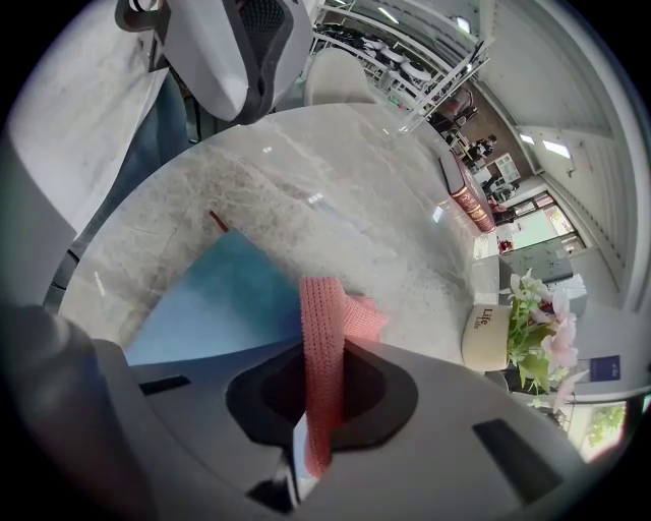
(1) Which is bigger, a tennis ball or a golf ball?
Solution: A tennis ball
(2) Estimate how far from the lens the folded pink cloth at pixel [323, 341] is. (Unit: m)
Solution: 0.077m
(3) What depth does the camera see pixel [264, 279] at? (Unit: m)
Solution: 0.104m
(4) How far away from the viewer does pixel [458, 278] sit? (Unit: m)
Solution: 0.224m
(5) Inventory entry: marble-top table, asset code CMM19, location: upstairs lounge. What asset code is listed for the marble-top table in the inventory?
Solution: The asset code listed for the marble-top table is CMM19.
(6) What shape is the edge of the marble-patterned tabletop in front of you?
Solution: Rounded
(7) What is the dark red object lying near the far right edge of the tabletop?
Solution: A thick book or book-shaped box
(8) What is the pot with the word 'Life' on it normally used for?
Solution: It is normally used for holding plants or flowers.
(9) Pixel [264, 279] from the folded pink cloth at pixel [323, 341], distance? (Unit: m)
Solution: 0.059m
